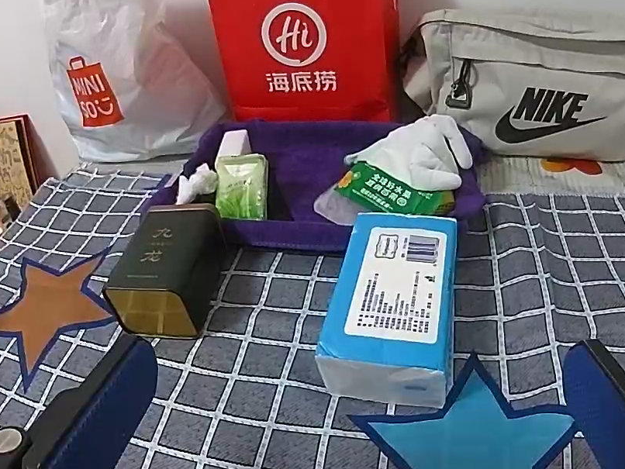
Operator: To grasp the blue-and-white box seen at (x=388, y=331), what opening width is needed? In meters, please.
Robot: Around 0.09 meters, I'd say.
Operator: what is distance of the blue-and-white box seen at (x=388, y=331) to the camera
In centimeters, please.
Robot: Roughly 32 centimeters from the viewpoint.
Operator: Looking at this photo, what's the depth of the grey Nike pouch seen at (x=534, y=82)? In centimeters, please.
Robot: 54 centimeters, roughly.
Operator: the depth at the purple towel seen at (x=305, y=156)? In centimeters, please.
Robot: Approximately 62 centimeters.
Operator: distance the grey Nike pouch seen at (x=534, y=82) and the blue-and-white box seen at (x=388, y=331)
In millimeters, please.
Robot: About 371 millimeters.
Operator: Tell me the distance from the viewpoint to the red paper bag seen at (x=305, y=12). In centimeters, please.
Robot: Estimated at 55 centimeters.
